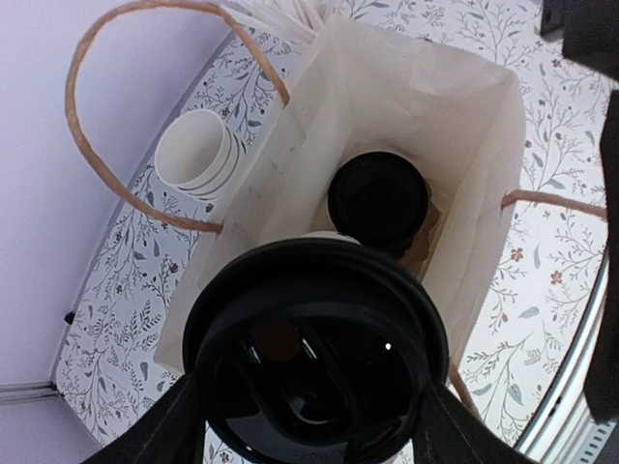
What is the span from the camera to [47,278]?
1.528 ft

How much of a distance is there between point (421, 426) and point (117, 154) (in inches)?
23.31

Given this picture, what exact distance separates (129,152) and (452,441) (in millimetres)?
616

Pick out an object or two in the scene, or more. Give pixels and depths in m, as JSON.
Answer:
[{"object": "lidded cup", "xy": [314, 353], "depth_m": 0.089}]

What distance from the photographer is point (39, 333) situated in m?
0.476

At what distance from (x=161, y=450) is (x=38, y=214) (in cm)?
53.3

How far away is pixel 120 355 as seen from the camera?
1.520 ft

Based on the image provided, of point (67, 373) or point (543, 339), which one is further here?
point (67, 373)

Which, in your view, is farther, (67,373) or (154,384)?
(67,373)

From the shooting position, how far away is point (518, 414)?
297mm

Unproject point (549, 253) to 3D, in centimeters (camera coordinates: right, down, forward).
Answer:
(30.1, 3.2, 33.1)

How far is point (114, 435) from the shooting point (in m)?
0.434

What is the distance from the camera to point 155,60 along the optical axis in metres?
0.480

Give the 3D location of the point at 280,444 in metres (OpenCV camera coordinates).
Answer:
(-0.008, 0.072, 0.093)

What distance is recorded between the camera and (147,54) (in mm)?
460

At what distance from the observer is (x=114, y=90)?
44.3 cm

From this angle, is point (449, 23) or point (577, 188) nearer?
point (577, 188)

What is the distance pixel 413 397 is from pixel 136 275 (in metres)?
0.507
